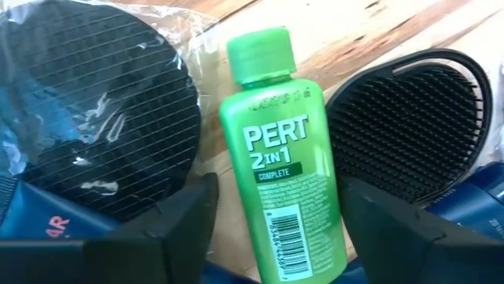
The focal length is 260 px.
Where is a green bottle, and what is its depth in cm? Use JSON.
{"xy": [273, 119], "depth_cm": 8.3}
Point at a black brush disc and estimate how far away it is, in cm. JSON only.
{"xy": [410, 113], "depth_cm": 11.9}
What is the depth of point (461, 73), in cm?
12.1
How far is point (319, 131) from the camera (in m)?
0.089
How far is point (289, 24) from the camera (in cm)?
10.2
